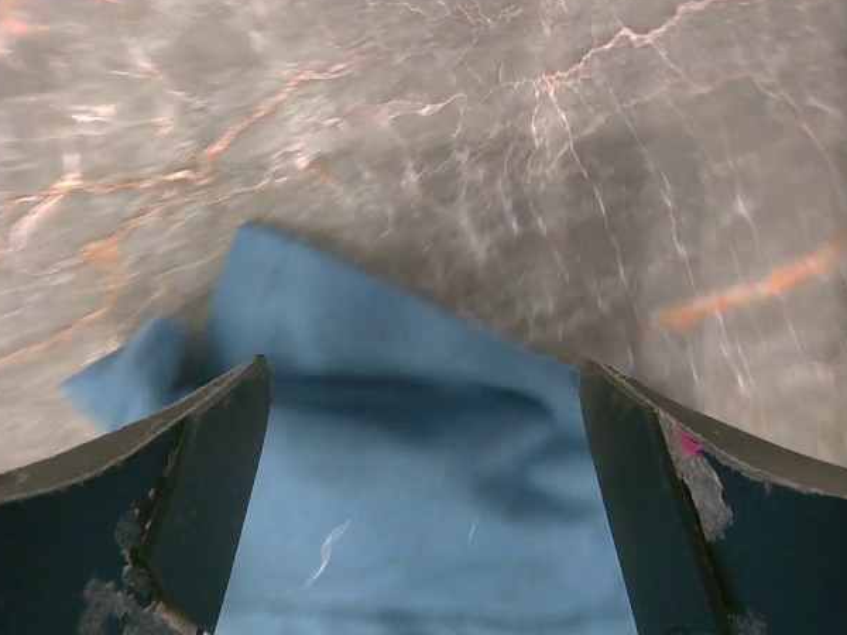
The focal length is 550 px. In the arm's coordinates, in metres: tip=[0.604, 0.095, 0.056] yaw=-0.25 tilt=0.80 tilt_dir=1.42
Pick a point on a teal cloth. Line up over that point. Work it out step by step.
Teal cloth: at (428, 504)
Where the gripper would land: (432, 358)
Offset right in the picture ≈ -0.001 m
Offset up in the picture ≈ -0.048 m
Picture right, in the arm's axes = (cos(yaw), sin(yaw)) = (cos(-0.25), sin(-0.25)) = (0.969, -0.247)
Picture up, in the arm's axes = (-sin(yaw), cos(yaw)) = (0.247, 0.969)
Move = offset right · picture right + offset up · picture up = -0.001 · (0.969, -0.247) + (-0.048) · (0.247, 0.969) = (-0.013, -0.046) m
New position = tip + move = (0.604, 0.095) + (-0.013, -0.046) = (0.591, 0.049) m
Length of the move = √((-0.013)² + (-0.046)²) = 0.048 m
Lined up before the move (within 0.02 m)? 0.048 ≥ 0.02, so no
